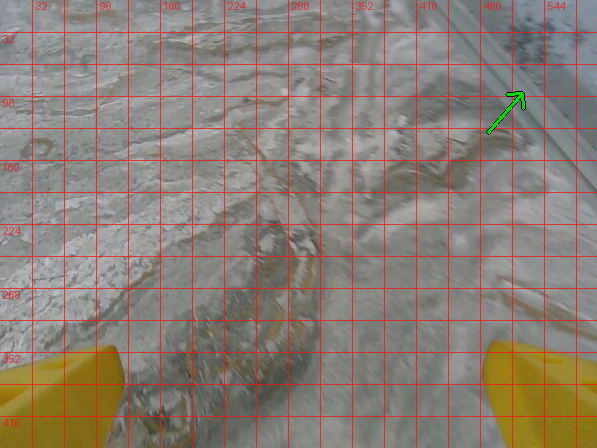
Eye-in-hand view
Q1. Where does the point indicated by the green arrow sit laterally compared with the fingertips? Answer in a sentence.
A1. Laterally, the point indicated by the green arrow lies away from the gripper tips by 12.4 cm to the right.

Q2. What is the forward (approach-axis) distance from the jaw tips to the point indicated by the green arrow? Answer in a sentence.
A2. Only counting the approach direction, the point indicated by the green arrow is forward of the fingertip plane by 14.3 cm.

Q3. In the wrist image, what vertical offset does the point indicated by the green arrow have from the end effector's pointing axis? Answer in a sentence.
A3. To line the gripper up with the point indicated by the green arrow in its own frame, it must move 5.2 cm up.

